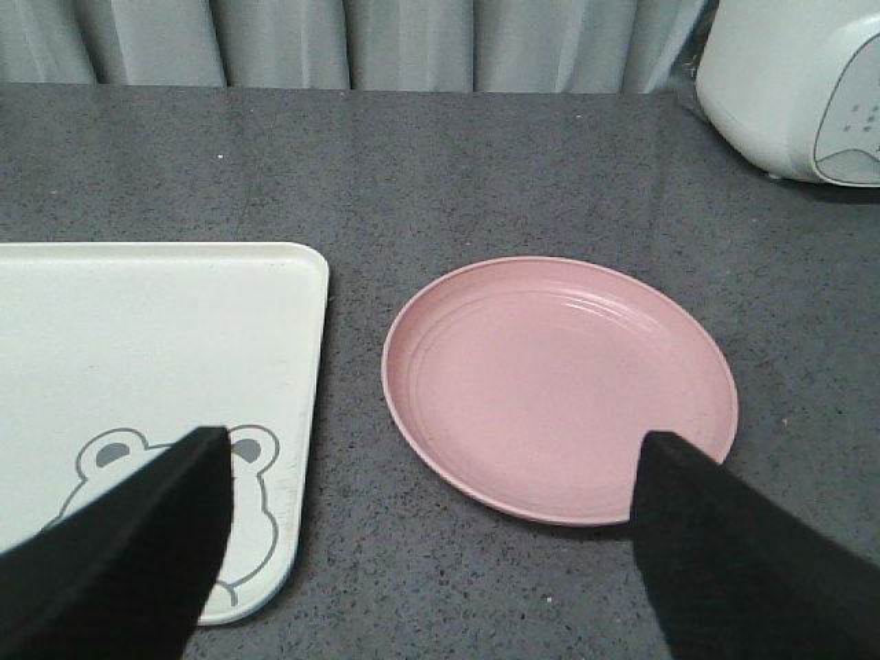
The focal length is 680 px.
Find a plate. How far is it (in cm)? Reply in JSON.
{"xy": [532, 370], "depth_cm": 41.6}
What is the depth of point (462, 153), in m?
0.622
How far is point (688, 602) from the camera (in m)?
0.099
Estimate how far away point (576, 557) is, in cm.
33.5
